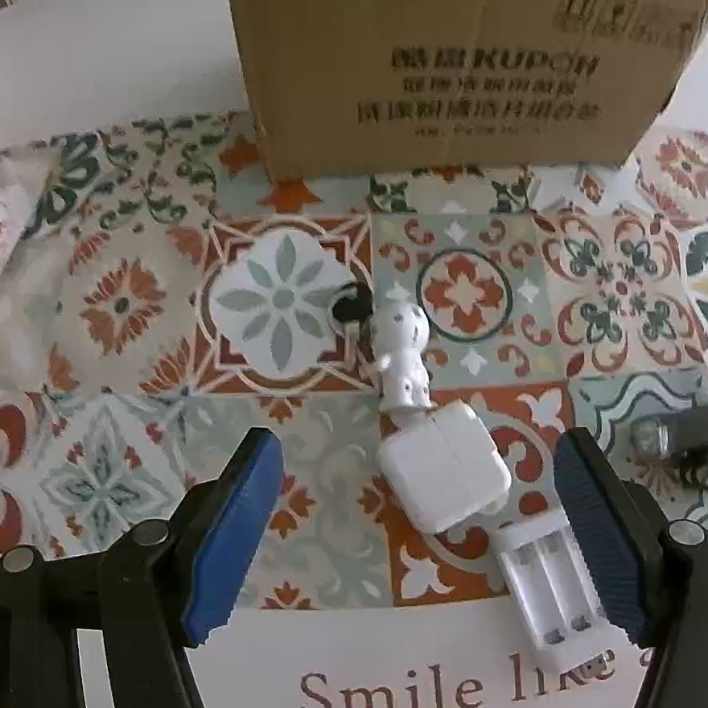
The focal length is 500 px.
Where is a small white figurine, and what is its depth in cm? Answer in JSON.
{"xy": [398, 327], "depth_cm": 21.5}
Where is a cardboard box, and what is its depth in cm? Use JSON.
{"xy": [425, 11], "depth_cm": 17.7}
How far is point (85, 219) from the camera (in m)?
0.25
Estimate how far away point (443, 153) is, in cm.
26.9
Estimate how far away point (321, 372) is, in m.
0.23
